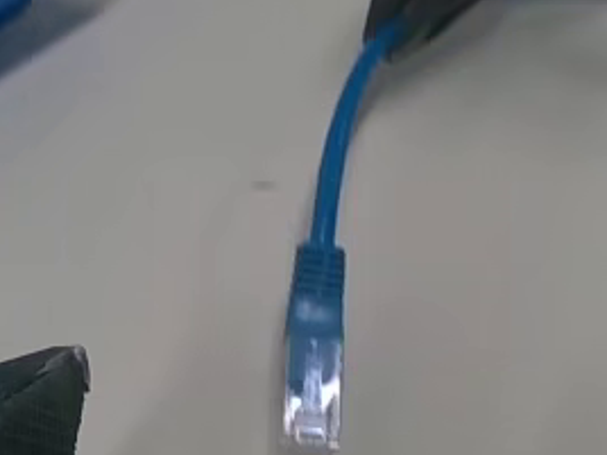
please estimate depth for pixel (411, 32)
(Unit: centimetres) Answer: 23.5 cm
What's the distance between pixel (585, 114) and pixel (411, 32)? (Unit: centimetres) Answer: 5.2 cm
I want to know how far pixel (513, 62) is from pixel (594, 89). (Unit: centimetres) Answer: 2.4 cm
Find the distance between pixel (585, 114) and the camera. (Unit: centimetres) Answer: 24.1 cm
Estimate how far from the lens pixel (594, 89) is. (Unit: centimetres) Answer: 24.9 cm
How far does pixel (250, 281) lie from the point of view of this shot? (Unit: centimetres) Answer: 19.6 cm
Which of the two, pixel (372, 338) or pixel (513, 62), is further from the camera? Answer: Pixel (513, 62)
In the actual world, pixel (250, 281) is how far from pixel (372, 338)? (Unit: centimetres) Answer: 3.0 cm
